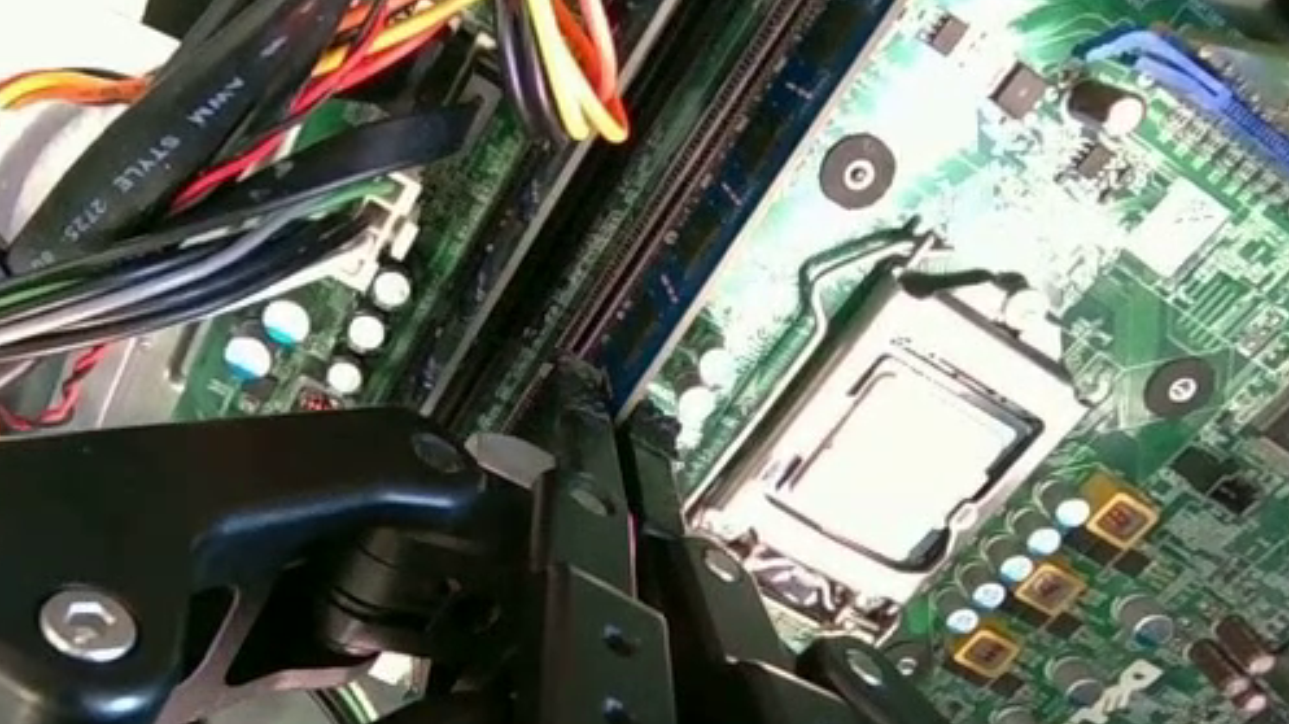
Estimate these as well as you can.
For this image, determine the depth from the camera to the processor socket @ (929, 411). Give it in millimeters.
Estimated at 178 mm.

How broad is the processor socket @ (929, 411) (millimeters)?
Looks like 63 mm.

